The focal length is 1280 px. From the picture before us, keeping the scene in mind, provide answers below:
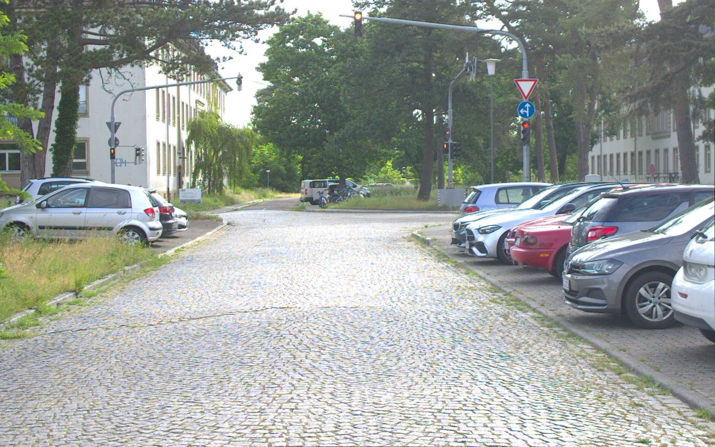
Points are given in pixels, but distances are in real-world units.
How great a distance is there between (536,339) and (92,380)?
15.5 feet

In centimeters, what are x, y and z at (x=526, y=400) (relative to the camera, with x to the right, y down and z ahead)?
(120, 126, 892)

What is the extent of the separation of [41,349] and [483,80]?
163 ft

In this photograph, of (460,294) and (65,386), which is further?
(460,294)

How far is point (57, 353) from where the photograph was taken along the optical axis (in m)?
11.7

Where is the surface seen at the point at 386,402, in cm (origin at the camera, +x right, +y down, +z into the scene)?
(22, 124, 870)

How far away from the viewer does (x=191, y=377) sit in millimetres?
10013

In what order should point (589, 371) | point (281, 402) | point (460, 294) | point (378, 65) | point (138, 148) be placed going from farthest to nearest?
point (138, 148), point (378, 65), point (460, 294), point (589, 371), point (281, 402)

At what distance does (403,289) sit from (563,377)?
313 inches

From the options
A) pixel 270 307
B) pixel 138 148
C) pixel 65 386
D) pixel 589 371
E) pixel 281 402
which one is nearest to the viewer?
pixel 281 402

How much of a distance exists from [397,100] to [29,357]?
58887 mm

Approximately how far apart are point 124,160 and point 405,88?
51.5 ft

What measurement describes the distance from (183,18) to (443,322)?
3229 centimetres

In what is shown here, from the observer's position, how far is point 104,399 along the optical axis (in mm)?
9014

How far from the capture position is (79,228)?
2777 centimetres

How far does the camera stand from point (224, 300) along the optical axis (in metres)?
16.5

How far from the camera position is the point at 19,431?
8016 mm

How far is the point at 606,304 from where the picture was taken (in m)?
13.4

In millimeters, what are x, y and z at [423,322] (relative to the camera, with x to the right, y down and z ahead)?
(741, 1119, 13837)

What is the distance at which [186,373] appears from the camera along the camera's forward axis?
1019 cm

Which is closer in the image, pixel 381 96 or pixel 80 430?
pixel 80 430

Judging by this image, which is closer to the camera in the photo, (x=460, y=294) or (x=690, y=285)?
(x=690, y=285)

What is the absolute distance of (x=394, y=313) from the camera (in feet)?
48.5
